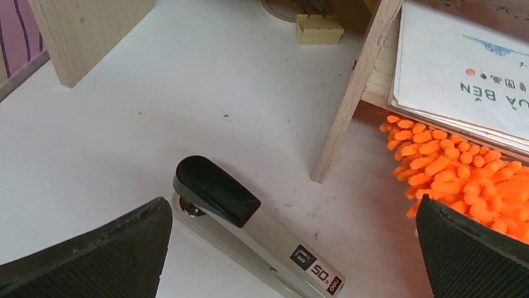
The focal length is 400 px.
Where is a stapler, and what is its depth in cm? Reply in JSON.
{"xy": [213, 204], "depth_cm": 27.3}
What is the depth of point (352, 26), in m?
0.507
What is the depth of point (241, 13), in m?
0.482
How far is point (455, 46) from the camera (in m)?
0.286
